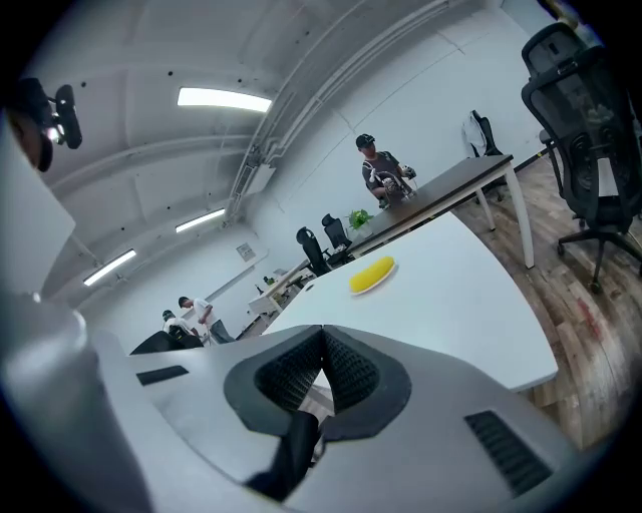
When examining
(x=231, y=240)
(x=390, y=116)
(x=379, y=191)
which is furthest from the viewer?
(x=231, y=240)

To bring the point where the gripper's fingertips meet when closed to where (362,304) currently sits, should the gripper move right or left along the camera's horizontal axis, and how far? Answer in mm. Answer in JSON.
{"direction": "right", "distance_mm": 123}

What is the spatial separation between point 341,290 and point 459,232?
454 mm

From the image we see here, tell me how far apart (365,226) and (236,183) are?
3.40m

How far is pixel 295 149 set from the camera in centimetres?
308.1

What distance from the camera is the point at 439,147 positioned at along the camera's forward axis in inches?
69.39

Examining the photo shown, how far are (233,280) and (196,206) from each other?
2.38 meters

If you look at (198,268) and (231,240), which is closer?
(198,268)

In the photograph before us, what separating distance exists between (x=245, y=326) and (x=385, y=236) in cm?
466.2

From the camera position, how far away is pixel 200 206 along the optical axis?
3.40m

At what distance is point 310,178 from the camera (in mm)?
3270

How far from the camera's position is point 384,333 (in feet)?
0.89

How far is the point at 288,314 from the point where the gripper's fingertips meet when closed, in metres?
0.72

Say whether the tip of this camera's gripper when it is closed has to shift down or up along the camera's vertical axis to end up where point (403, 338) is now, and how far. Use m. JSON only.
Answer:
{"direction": "down", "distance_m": 0.102}

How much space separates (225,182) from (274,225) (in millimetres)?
1897

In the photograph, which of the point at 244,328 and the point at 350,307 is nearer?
the point at 350,307

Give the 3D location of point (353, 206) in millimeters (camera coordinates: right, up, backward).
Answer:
(657, 925, -3077)

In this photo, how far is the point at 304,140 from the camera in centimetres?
287.2

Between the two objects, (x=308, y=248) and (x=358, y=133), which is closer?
(x=308, y=248)

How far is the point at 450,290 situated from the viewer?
0.24m

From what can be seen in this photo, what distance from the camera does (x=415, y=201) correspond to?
3.335 ft

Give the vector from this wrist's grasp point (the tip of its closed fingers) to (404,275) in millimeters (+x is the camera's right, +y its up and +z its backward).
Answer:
(238, -14, -287)

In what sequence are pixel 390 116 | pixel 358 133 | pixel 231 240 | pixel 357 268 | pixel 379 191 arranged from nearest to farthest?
pixel 357 268 < pixel 379 191 < pixel 390 116 < pixel 358 133 < pixel 231 240

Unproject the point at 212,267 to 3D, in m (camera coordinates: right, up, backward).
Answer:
(-3.318, -0.483, -4.001)

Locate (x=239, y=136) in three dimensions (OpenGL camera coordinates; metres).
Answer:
(-1.635, 2.260, -2.364)

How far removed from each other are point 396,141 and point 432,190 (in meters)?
1.86

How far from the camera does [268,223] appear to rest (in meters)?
4.76
